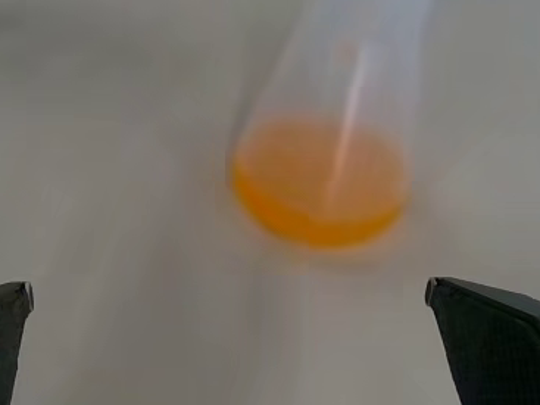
From where the camera is, is the surface at 528,346 the more distant one compared to the surface at 262,264?
Answer: Nope
How far into the scene is the surface at 239,226, counting from the camera (inches)? No need to be exact. Tell me briefly.
Answer: The depth of the surface at 239,226 is 10 inches.
What's the 3D distance the surface at 384,252 to the surface at 528,346 (inches)? No need to be exact. Answer in a sentence.
Answer: The direct distance between the surface at 384,252 and the surface at 528,346 works out to 7 inches.
distance from camera to the surface at 384,252 (inches)? No need to be exact. Answer in a sentence.
Answer: The distance between the lens and the surface at 384,252 is 10 inches.
Which has the larger distance to the camera, the surface at 267,262 or the surface at 492,336? Answer in a sentence.
Answer: Between the surface at 267,262 and the surface at 492,336, the one lying at greater depth is the surface at 267,262.
What's the camera's distance to the surface at 374,229 (inches)? No need to be exact. Answer in a sentence.
Answer: The surface at 374,229 appears at a camera distance of 10 inches.
